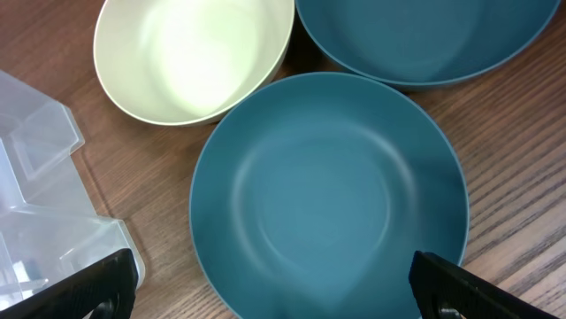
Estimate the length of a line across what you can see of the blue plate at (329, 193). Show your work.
True size ≈ 19.9 cm
Edge pixels: (191, 195), (466, 195)
Apparent size = 466 − 191 = 275 px
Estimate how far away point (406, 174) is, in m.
0.237
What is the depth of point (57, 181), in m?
0.260
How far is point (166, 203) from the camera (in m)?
0.284
